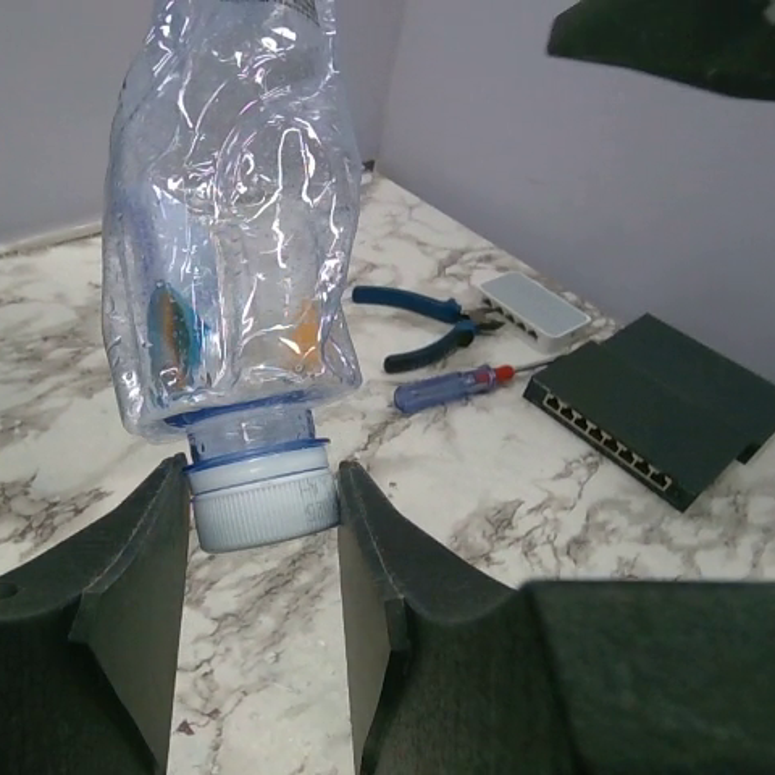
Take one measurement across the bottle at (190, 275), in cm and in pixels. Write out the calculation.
Actual size ≈ 5.4 cm
Edges: (102, 275), (346, 275)
Size in pixels = 346 - 102 = 244 px
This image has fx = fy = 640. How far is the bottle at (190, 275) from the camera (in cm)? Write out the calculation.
Depth = focal length * actual size / size in pixels = 640 * 5.4 / 244 = 14.2 cm
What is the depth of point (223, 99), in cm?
14.0
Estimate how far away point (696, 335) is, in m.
0.660
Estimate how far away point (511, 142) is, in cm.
75.8
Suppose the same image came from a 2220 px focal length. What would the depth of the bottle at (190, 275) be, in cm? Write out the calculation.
Depth = focal length * actual size / size in pixels = 2220 * 5.4 / 244 = 49.1 cm
